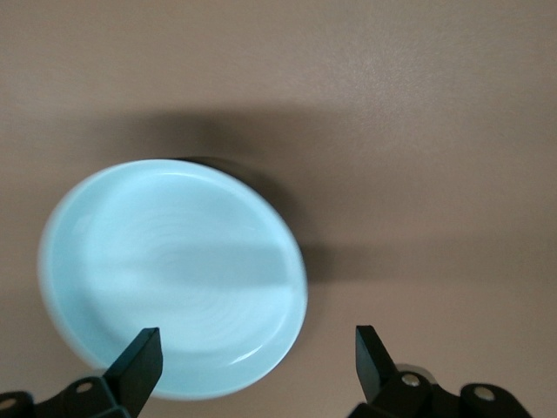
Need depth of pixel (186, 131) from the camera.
~0.214 meters.
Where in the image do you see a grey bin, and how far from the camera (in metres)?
Not in frame.
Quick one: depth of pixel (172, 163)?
~0.203 meters.
